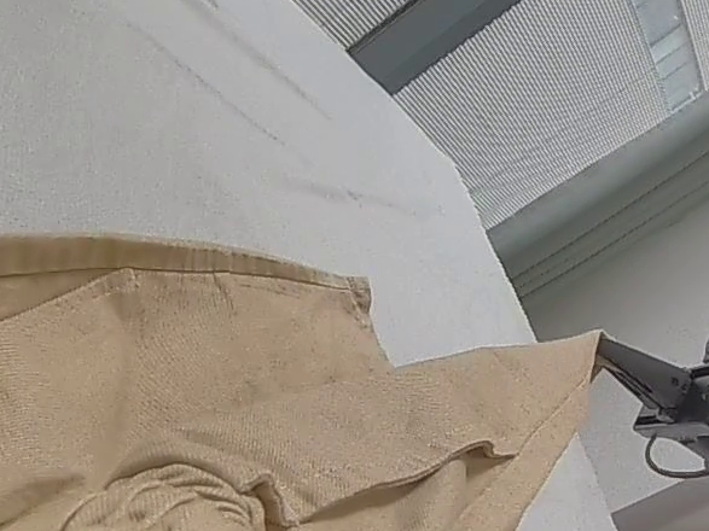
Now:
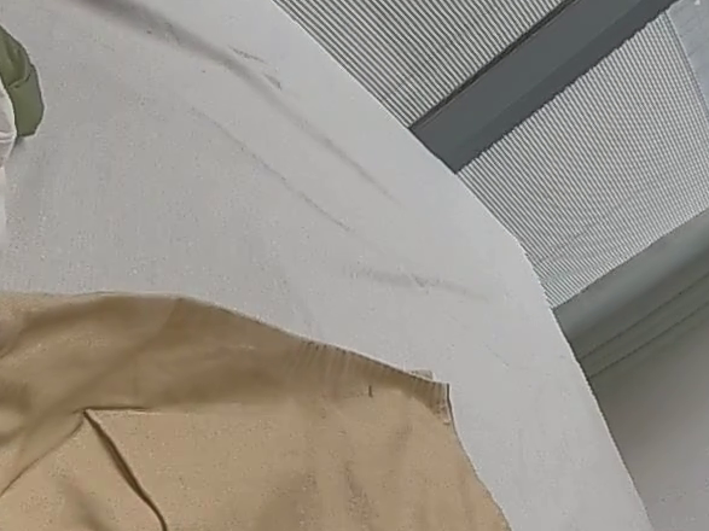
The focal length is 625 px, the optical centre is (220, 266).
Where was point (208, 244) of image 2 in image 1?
[144, 153]
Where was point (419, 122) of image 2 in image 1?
[356, 45]
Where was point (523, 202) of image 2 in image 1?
[458, 125]
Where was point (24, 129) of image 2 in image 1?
out of view
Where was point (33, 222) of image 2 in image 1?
out of view
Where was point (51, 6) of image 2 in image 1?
out of view
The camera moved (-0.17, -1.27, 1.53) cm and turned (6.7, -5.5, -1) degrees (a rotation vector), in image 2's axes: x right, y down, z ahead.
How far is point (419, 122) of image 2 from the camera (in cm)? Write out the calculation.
Match in image 1: (356, 45)
Lens distortion: too large to triangulate
Depth by eye ≈ 149.6 cm
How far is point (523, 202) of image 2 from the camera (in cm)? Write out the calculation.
Match in image 1: (458, 125)
Lens distortion: too large to triangulate
Depth by eye ≈ 157.5 cm
